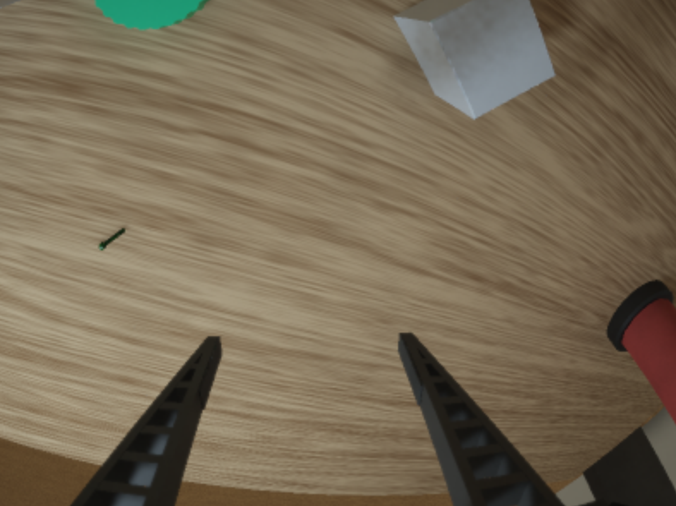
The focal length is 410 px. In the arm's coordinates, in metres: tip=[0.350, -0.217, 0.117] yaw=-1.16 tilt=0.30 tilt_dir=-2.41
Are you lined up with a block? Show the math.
Block: pixel (477, 43)
Where the gripper would land: (285, 186)
Gap right in the picture ≈ 0.080 m
Gap up in the picture ≈ 0.088 m
Picture right, in the arm's axes = (cos(yaw), sin(yaw)) = (cos(-1.16), sin(-1.16)) = (0.399, -0.917)
Picture up, in the arm's axes = (-sin(yaw), cos(yaw)) = (0.917, 0.399)
Move = gap right × picture right + gap up × picture up = 0.080 × (0.399, -0.917) + 0.088 × (0.917, 0.399) = (0.113, -0.038) m
Goal = tip + move = (0.350, -0.217) + (0.113, -0.038) = (0.463, -0.255) m
Distance to move = √(0.113² + (-0.038)²) = 0.119 m
Lined up (within 0.02 m)? 0.119 ≥ 0.02, so no
